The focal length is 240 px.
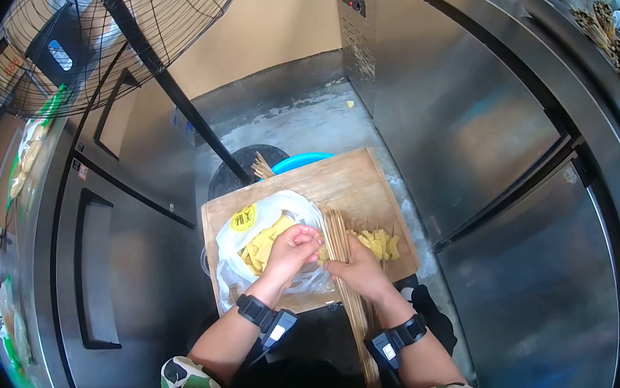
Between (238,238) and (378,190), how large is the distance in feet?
1.106

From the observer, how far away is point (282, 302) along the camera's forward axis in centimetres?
50.3

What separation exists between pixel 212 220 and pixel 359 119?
0.841 m

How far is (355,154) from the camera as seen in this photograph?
604 millimetres

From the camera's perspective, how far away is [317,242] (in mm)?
403

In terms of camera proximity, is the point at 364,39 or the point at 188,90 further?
the point at 188,90

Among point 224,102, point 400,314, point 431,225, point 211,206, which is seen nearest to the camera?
point 400,314

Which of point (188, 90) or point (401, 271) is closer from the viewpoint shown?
point (401, 271)

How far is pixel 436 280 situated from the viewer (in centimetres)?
77.0

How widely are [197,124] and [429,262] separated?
3.053 ft

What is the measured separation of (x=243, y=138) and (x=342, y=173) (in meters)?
0.769

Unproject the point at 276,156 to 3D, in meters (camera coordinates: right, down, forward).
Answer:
(-0.148, -0.168, 1.045)

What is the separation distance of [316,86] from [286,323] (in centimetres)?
113.9

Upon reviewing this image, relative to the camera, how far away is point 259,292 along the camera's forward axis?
330mm

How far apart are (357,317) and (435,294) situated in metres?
0.600

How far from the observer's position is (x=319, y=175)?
59.2 cm

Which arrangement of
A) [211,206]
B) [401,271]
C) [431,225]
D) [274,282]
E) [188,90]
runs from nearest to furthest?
[274,282] → [401,271] → [211,206] → [431,225] → [188,90]

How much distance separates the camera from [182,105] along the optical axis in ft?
1.778

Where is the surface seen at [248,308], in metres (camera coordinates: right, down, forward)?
(-0.091, 0.166, 0.312)

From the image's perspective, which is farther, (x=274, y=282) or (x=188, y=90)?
(x=188, y=90)

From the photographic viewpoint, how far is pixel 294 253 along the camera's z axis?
37.4 centimetres

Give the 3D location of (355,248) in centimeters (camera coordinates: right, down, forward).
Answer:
(7.0, 8.3, 35.6)

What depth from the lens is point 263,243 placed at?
50.7 centimetres
